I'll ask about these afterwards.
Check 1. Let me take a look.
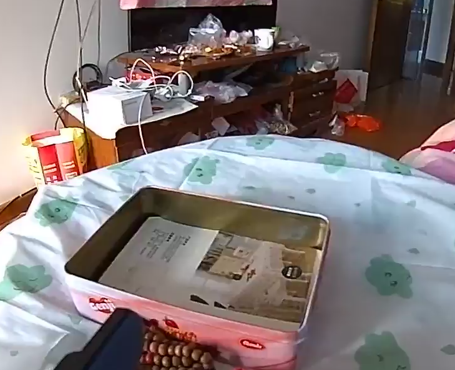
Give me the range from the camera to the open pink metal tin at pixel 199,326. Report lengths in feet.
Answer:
0.8 feet
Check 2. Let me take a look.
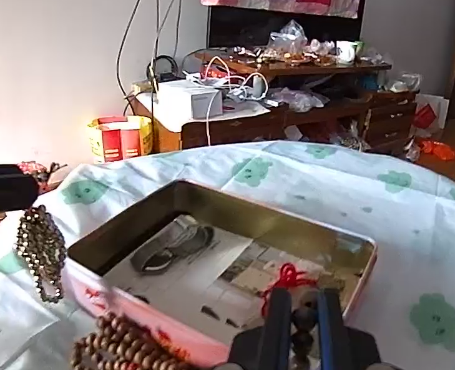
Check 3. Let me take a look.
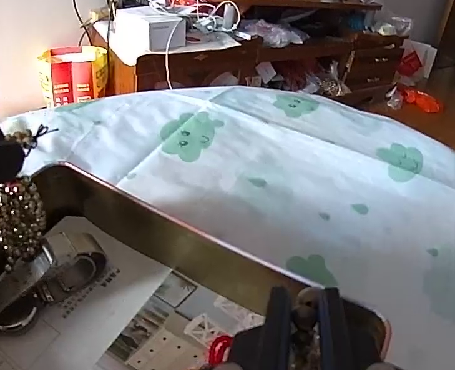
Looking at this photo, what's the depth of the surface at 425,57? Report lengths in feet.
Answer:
7.6 feet
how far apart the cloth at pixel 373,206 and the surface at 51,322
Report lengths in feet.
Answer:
0.7 feet
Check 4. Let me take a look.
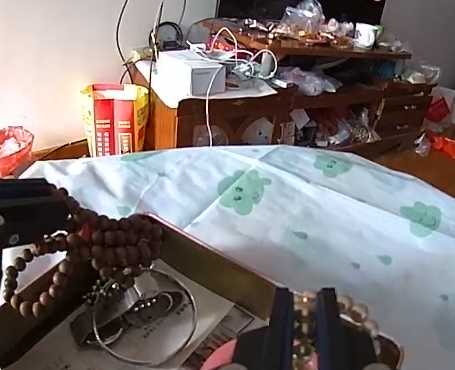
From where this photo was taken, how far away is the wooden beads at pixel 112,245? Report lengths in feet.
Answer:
0.6 feet
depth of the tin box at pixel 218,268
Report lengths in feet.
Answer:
0.8 feet
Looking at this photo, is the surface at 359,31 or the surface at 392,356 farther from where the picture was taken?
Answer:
The surface at 359,31
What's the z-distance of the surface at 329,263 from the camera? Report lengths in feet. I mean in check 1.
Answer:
1.1 feet
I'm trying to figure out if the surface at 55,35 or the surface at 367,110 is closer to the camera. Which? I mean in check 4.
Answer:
The surface at 55,35
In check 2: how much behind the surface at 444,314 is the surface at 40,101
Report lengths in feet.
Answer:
3.7 feet
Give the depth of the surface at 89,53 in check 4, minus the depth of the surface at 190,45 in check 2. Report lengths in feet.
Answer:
-0.8 feet
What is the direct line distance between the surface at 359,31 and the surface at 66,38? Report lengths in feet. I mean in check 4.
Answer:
3.7 feet
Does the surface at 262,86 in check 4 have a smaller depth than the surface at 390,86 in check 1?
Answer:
Yes
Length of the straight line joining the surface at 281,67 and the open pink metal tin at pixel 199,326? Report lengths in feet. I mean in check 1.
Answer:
5.8 feet
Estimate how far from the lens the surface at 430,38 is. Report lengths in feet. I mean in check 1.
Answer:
13.4 feet
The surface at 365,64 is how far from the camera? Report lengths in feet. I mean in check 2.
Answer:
5.2 feet
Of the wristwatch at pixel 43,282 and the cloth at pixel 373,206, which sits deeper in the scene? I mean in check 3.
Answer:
The cloth
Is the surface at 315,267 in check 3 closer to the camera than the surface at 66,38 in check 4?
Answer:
Yes
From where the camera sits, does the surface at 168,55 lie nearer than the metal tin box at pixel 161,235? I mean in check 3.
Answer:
No
